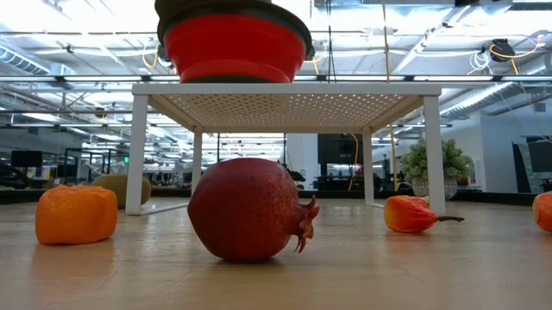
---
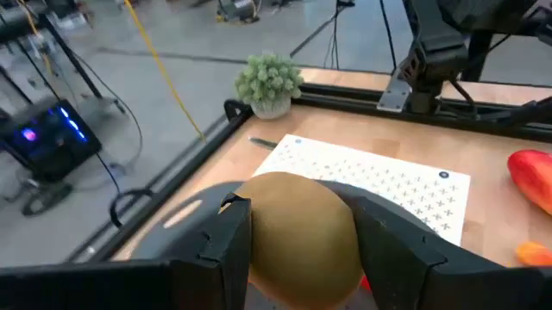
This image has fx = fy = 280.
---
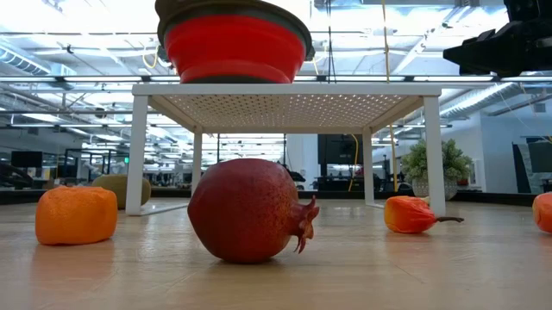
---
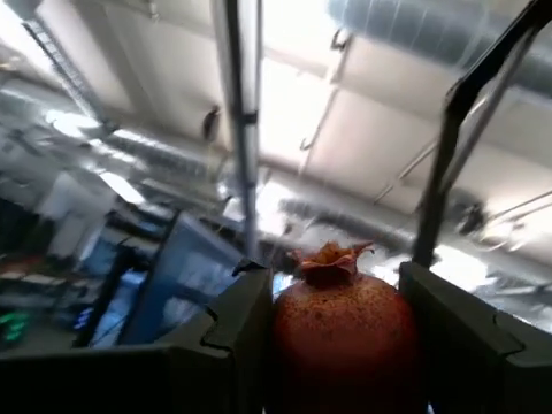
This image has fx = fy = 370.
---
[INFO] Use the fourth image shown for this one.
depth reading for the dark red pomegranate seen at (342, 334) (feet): 0.3
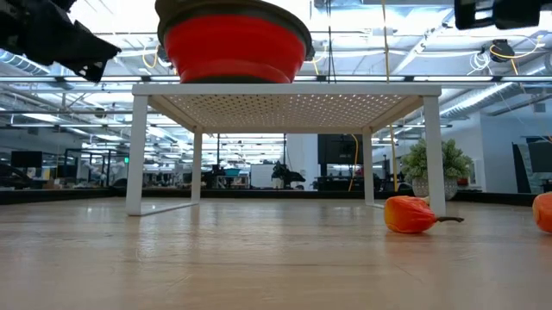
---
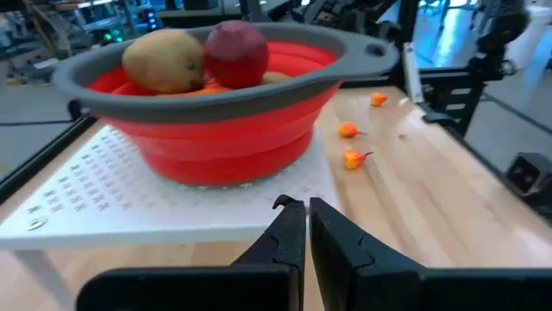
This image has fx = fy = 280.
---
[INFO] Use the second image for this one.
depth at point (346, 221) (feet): 0.3
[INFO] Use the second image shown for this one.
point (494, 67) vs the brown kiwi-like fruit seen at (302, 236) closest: brown kiwi-like fruit seen at (302, 236)
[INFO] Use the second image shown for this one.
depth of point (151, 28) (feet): 16.7
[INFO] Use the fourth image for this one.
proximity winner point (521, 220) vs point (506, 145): point (506, 145)
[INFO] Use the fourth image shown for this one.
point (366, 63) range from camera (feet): 8.1
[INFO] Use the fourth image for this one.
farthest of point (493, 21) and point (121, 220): point (121, 220)
